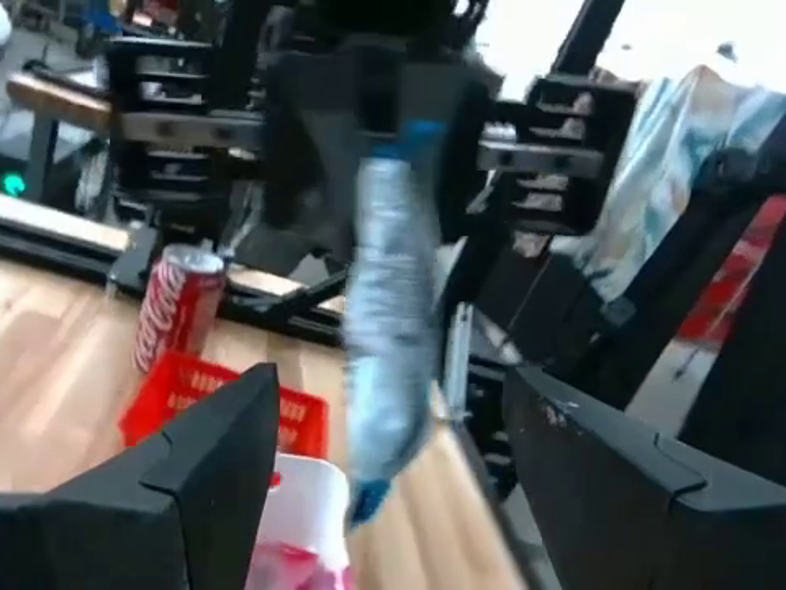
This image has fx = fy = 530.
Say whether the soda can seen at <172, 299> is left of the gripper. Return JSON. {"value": true}
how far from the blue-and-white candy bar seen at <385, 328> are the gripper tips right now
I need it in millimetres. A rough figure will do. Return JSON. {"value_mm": 29}
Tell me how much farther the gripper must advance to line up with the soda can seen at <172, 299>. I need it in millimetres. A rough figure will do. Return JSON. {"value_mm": 343}
